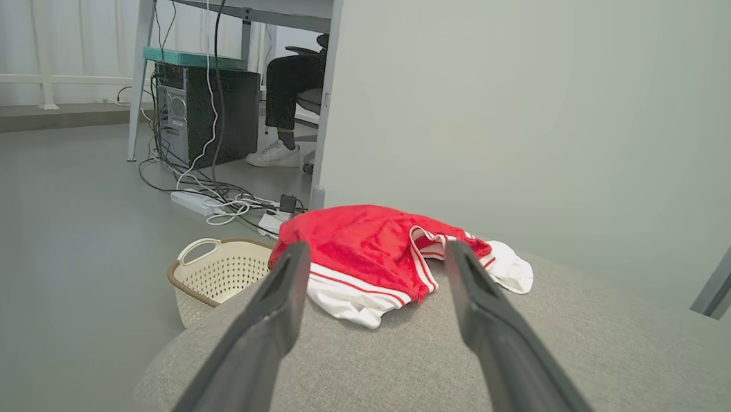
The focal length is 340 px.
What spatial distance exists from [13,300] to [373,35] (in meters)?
1.051

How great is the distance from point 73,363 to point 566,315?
87.0 cm

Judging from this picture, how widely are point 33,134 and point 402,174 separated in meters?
2.151

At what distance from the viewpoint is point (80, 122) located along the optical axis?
81.48 inches

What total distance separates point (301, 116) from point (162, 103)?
0.653 metres

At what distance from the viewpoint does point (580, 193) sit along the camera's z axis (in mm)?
703

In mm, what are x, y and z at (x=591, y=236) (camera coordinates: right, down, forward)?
(490, 68, 712)

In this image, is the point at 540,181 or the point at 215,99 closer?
the point at 540,181

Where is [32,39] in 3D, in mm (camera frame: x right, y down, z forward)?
(-1810, -902, 1819)

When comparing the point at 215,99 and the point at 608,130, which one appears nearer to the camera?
the point at 608,130

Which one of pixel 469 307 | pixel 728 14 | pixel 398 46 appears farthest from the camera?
pixel 398 46

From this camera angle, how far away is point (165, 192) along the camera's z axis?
1429 millimetres

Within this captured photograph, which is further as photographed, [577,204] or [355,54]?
[355,54]

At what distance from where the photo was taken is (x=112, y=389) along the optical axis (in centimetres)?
62.1

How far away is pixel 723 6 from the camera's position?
0.517 m

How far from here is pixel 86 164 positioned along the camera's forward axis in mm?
1573

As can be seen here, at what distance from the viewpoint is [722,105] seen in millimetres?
554

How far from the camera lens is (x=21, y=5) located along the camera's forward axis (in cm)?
171.5

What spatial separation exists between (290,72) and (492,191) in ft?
4.368

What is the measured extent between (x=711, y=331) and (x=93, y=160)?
84.67 inches

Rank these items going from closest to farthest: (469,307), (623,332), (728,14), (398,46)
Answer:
(469,307) → (623,332) → (728,14) → (398,46)

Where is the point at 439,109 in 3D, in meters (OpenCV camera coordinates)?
(0.175, -0.229, 0.801)

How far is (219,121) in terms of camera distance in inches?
69.08
